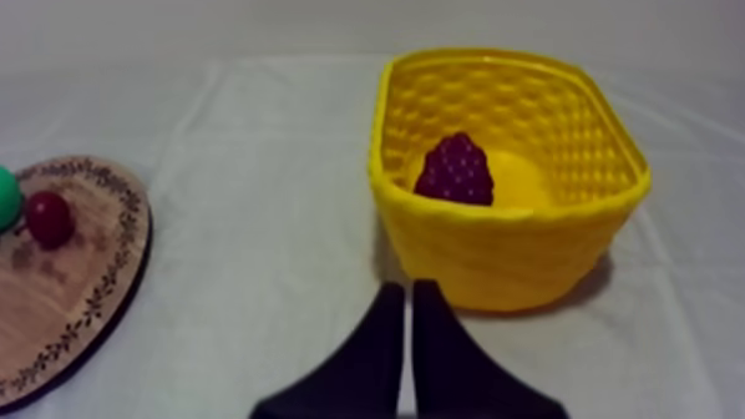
- Suppose the picture is shown in a mirror. Does the wooden board at column 66, row 287 then appear on the right?
a: no
b: yes
- b
- Which side of the wooden board at column 66, row 287 do I nudge, left or right, so it ends up farther from the middle of the image?
a: left
b: right
- b
- If this image were split down the middle into two tiles, which tile would lack the part of the yellow basket at column 507, row 253, left or right?
a: left
b: right
- a
